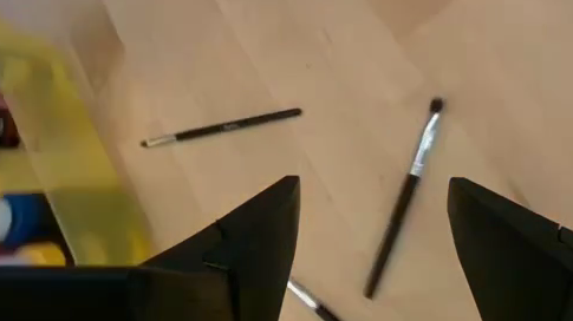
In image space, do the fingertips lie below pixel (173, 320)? No.
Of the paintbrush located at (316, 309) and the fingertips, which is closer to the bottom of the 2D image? The paintbrush located at (316, 309).
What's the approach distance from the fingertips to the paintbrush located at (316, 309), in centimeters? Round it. Approx. 10 centimeters.
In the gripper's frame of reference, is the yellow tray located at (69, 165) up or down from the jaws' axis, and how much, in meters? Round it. Down: 0.07 meters.
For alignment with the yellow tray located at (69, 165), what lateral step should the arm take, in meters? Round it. Left: 0.21 meters.
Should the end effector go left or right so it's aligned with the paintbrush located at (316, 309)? Left.
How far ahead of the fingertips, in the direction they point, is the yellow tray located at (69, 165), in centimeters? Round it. Approx. 15 centimeters.
